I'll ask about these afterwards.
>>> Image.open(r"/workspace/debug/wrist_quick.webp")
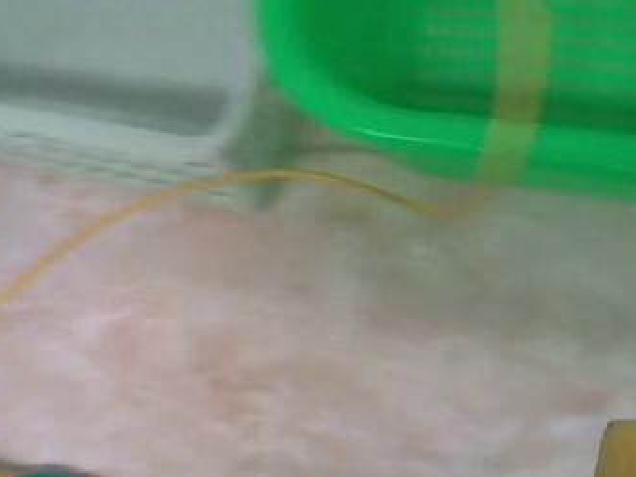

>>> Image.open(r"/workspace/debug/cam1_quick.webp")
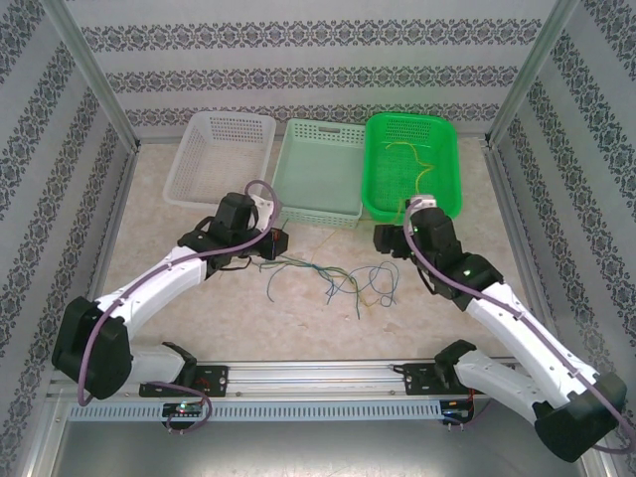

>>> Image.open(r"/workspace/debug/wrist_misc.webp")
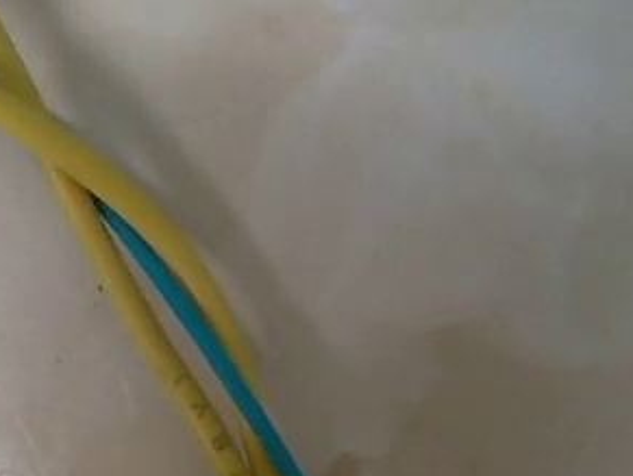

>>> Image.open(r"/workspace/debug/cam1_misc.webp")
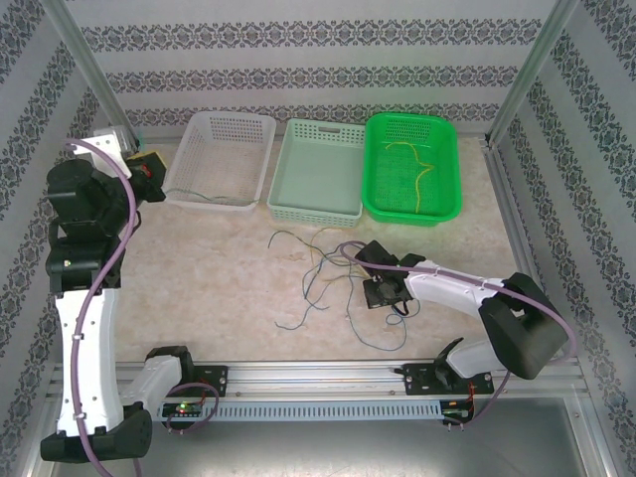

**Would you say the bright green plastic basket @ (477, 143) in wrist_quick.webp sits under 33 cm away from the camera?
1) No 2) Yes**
2) Yes

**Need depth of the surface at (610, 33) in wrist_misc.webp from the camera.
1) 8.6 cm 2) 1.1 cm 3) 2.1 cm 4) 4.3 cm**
1) 8.6 cm

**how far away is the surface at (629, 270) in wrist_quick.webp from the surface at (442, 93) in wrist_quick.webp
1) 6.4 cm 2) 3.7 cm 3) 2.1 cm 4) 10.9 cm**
4) 10.9 cm

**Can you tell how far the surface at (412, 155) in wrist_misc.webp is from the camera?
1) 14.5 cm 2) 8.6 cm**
2) 8.6 cm

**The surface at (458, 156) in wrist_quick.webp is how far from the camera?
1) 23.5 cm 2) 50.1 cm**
1) 23.5 cm

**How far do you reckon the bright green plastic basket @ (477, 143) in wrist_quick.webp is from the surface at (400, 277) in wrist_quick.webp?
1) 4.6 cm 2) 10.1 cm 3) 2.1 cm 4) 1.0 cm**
2) 10.1 cm

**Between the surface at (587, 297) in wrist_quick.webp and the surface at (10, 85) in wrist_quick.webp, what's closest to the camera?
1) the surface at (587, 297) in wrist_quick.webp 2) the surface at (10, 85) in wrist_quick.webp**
1) the surface at (587, 297) in wrist_quick.webp

